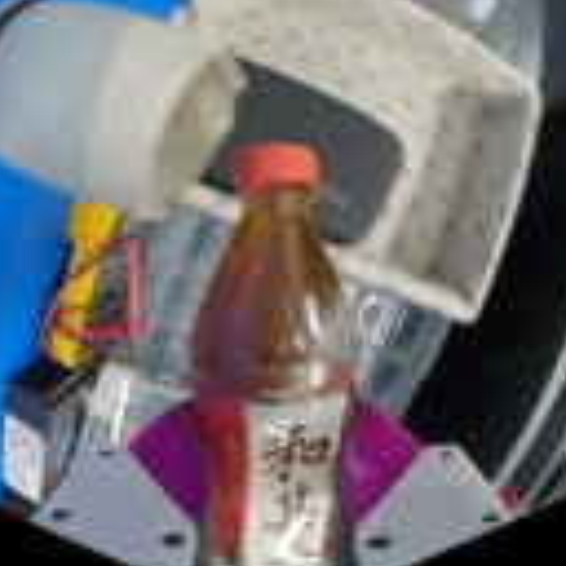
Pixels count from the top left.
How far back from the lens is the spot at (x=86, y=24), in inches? 3.8 inches, roughly.
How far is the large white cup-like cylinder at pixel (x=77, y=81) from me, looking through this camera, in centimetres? Its depth is about 9.6 centimetres.
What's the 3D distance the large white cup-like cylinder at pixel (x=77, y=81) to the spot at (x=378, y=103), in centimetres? Somewhere around 33.0 centimetres.
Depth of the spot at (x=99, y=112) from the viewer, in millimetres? Maybe 99 millimetres.
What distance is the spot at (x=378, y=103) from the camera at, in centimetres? 35.6 centimetres, roughly.
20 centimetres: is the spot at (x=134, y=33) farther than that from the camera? no
